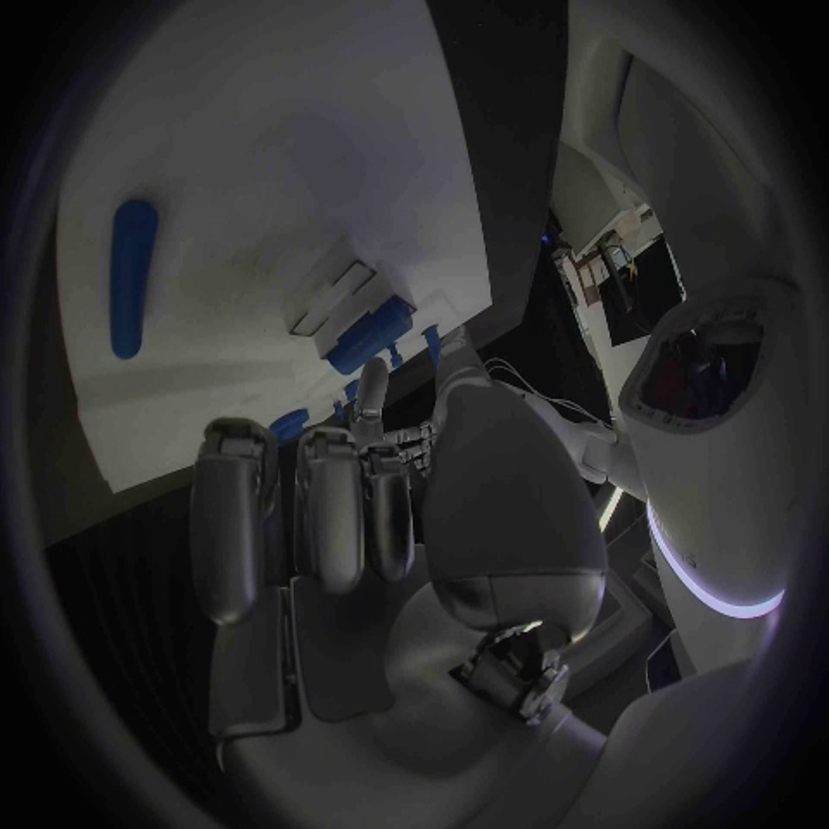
What is the true length of the blue block near x=375, y=332, not its size in pixels?
[a] 12.6 cm
[b] 6.1 cm
b
